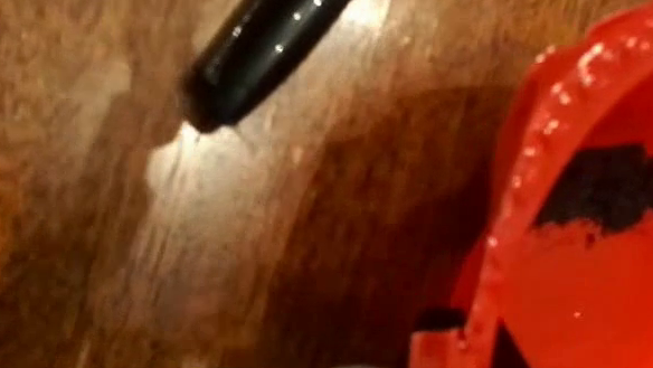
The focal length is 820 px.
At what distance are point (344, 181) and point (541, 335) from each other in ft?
0.195

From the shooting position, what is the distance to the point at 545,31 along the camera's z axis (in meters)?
0.205

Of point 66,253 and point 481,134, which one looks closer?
point 66,253

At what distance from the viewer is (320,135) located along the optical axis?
17.8 centimetres

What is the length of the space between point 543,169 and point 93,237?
0.083m

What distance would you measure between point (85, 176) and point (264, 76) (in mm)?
39

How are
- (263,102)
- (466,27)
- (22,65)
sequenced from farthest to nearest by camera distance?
1. (466,27)
2. (263,102)
3. (22,65)

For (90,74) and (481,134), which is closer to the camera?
(90,74)

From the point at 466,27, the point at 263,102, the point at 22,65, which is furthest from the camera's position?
the point at 466,27

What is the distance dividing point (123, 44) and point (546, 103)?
7.9cm

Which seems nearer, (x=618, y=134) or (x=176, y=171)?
(x=176, y=171)

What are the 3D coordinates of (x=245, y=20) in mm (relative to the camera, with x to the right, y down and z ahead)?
(-16, -32, 166)

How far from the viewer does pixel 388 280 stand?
18.3 cm

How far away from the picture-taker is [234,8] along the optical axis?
17.1 cm

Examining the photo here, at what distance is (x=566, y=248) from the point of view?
0.624 ft

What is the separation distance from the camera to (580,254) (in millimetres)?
192

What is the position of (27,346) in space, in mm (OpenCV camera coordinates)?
(-56, 30, 148)

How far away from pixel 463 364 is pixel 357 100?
7.1 centimetres

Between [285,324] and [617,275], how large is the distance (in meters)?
0.083

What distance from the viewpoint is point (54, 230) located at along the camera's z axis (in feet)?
0.498

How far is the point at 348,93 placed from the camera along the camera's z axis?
18.1cm

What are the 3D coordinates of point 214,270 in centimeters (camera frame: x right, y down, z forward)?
(-2.3, 1.8, 16.5)

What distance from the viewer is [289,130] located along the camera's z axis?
0.175 metres
